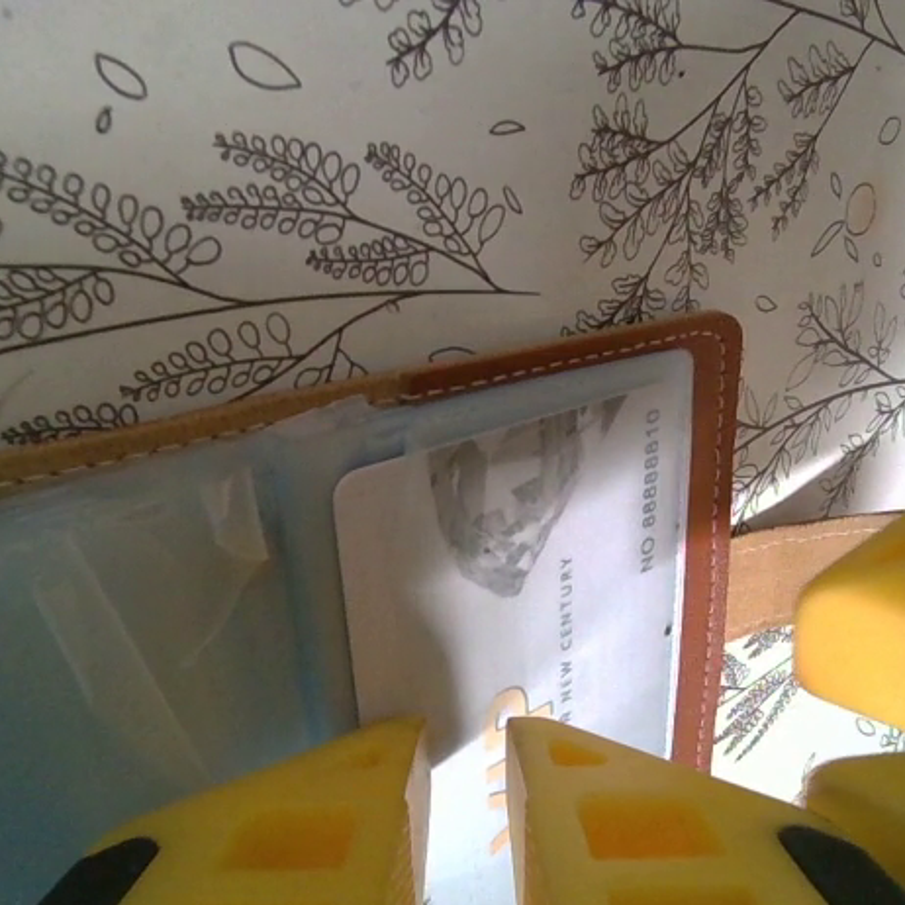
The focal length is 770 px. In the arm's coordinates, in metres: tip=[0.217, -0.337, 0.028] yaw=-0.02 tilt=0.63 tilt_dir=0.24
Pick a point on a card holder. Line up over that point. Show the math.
Card holder: at (83, 631)
Where the gripper would land: (450, 734)
Error right in the picture ≈ -0.039 m
Error up in the picture ≈ 0.026 m
Picture right, in the arm's axes = (cos(yaw), sin(yaw)) = (cos(-0.02), sin(-0.02)) = (1.000, -0.020)
Picture up, in the arm's axes = (-sin(yaw), cos(yaw)) = (0.020, 1.000)
Move = error right · picture right + error up · picture up = -0.039 · (1.000, -0.020) + 0.026 · (0.020, 1.000) = (-0.038, 0.027) m
Goal = tip + move = (0.217, -0.337) + (-0.038, 0.027) = (0.179, -0.310) m
Length of the move = √((-0.038)² + 0.027²) = 0.047 m
Lined up before moving (within 0.02 m)? 0.047 ≥ 0.02, so no
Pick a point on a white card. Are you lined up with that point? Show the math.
White card: at (514, 553)
Where the gripper would land: (450, 734)
Error right in the picture ≈ 0.010 m
Error up in the picture ≈ 0.022 m
Picture right, in the arm's axes = (cos(yaw), sin(yaw)) = (cos(-0.02), sin(-0.02)) = (1.000, -0.020)
Picture up, in the arm's axes = (-sin(yaw), cos(yaw)) = (0.020, 1.000)
Move = error right · picture right + error up · picture up = 0.010 · (1.000, -0.020) + 0.022 · (0.020, 1.000) = (0.010, 0.022) m
Goal = tip + move = (0.217, -0.337) + (0.010, 0.022) = (0.227, -0.315) m
Length of the move = √(0.010² + 0.022²) = 0.024 m
Lined up (within 0.02 m)? 0.024 ≥ 0.02, so no
